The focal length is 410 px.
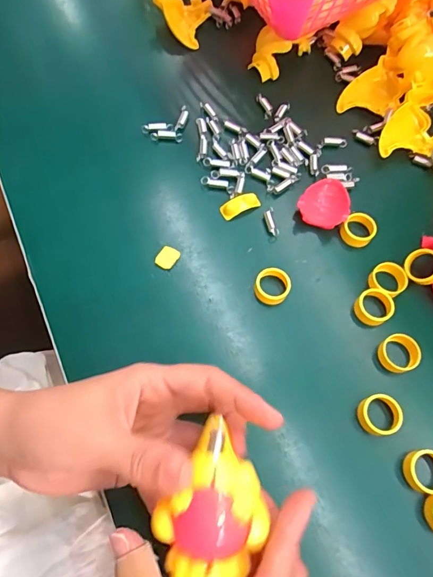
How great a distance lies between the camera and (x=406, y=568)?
9.68 inches

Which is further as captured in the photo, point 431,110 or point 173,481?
point 431,110

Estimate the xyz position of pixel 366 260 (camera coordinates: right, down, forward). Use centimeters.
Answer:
(11.9, -2.3, 32.7)

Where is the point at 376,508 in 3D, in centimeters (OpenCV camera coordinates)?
(10.0, 13.7, 25.9)

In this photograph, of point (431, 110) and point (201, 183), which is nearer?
point (201, 183)

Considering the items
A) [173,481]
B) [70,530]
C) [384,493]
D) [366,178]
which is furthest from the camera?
[366,178]

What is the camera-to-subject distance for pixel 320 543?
0.24 meters

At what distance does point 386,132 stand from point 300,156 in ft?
0.25

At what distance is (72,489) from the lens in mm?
221

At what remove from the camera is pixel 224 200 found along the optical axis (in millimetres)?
340

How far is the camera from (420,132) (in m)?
0.38

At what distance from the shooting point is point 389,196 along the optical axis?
35.1 cm

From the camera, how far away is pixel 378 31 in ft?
1.35

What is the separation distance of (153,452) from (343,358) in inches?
6.50

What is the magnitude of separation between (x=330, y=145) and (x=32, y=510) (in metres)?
0.39

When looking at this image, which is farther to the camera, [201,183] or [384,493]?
[201,183]

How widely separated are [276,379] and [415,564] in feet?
0.44

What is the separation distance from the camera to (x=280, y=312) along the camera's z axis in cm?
30.5

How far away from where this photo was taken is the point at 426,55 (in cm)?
36.6

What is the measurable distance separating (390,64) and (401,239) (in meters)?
0.18

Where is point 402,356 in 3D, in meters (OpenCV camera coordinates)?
(0.133, 0.049, 0.294)

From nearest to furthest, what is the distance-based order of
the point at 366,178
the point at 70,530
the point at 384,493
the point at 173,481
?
the point at 173,481, the point at 384,493, the point at 70,530, the point at 366,178

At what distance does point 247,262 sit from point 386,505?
0.19 metres
